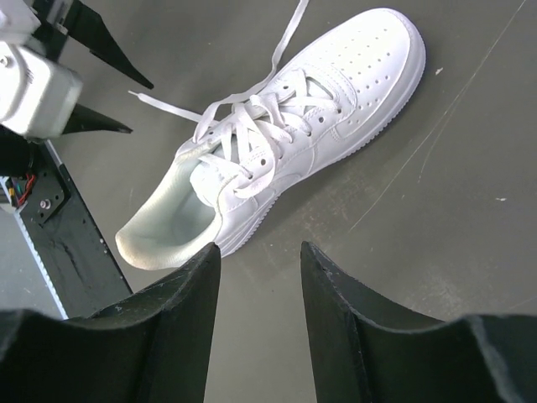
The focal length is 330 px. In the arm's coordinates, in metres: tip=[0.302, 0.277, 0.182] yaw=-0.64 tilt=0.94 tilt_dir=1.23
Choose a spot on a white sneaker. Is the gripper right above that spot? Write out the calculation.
White sneaker: at (347, 84)
Where the gripper would land: (330, 228)
Gap right in the image ~ 0.024 m
Gap up in the image ~ 0.107 m
Image right, in the arm's axes = (cos(yaw), sin(yaw)) = (cos(-0.64), sin(-0.64)) = (0.802, -0.597)
Image up, in the arm's axes = (-sin(yaw), cos(yaw)) = (0.597, 0.802)
Move = gap right * image right + gap up * image up = 0.024 * (0.802, -0.597) + 0.107 * (0.597, 0.802) = (0.083, 0.071) m
New position = tip + move = (0.302, 0.277) + (0.083, 0.071) = (0.385, 0.348) m
Distance to move = sqrt(0.083**2 + 0.071**2) = 0.109 m
Lined up (within 0.02 m)? 0.109 >= 0.02, so no
